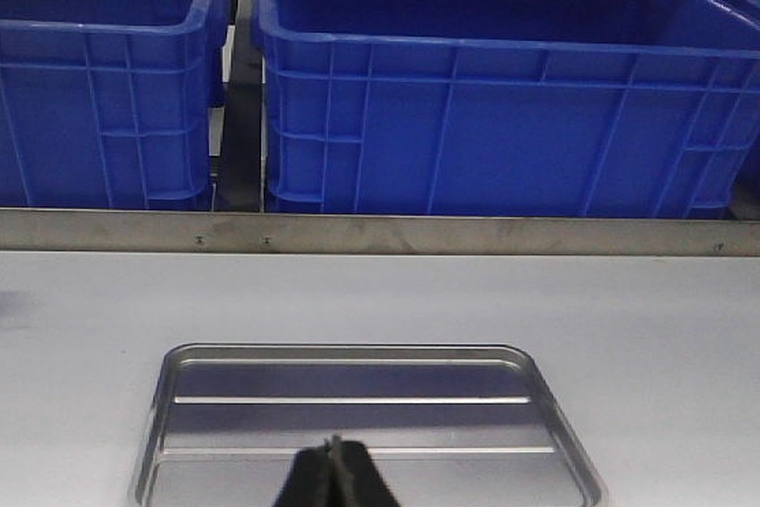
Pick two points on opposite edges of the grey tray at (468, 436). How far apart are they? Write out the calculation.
Physical size: about 23.7 cm
Edges: (145, 434), (573, 434)
Apparent size = 573 - 145 = 428 px
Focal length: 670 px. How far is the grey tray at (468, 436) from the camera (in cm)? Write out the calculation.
Depth = focal length * physical size / apparent size = 670 * 23.7 / 428 = 37.1 cm
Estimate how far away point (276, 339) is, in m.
0.465
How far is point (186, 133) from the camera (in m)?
0.530
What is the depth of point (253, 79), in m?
0.800
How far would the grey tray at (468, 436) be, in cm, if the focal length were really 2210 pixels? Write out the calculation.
Depth = focal length * physical size / apparent size = 2210 * 23.7 / 428 = 122.4 cm
